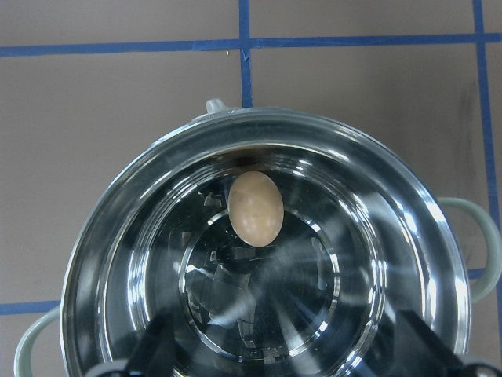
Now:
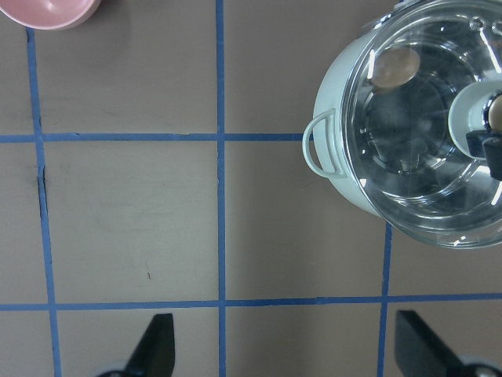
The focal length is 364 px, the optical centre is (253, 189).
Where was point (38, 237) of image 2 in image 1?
out of view
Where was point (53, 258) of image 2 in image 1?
out of view
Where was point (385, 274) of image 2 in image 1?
out of view
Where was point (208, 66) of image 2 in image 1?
out of view
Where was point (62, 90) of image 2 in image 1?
out of view
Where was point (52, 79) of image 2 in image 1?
out of view
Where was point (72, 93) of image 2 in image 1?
out of view
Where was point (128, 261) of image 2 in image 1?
out of view
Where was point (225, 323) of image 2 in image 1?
out of view
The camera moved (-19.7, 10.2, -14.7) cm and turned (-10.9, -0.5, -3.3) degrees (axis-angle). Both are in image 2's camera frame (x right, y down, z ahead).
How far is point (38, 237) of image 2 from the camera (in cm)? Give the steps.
Match in image 1: out of view, so can't triangulate
Estimated depth: about 50.1 cm
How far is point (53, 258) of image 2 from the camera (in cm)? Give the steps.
Match in image 1: out of view, so can't triangulate
Estimated depth: about 50.6 cm
